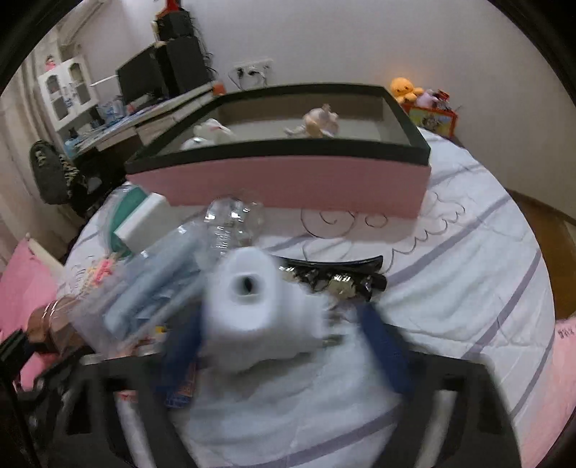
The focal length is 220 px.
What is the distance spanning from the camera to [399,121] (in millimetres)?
168

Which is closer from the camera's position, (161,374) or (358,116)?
(161,374)

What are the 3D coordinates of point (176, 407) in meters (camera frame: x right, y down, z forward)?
(-0.056, 0.085, 0.084)

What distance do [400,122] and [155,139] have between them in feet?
0.878

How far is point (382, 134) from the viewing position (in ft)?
0.751

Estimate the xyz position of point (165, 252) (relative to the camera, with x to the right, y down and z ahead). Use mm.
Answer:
(-65, 3, 110)

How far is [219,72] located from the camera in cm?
104.0

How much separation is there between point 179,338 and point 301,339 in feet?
0.165

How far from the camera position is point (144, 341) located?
9.0cm

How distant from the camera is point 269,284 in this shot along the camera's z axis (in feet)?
0.275

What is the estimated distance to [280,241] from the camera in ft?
0.483

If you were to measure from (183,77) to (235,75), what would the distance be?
1.101 feet

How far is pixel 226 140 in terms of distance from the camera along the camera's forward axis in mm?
209

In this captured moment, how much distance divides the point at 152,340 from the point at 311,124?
0.192m

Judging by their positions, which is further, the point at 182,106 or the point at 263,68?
the point at 263,68

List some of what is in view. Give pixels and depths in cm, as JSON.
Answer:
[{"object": "black hair clip", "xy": [334, 277], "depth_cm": 11.4}, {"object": "white striped bedspread", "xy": [449, 274], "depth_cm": 10.8}]

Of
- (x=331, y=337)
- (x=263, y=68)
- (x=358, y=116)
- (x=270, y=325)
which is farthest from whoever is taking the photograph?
(x=263, y=68)

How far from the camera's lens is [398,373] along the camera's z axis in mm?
63
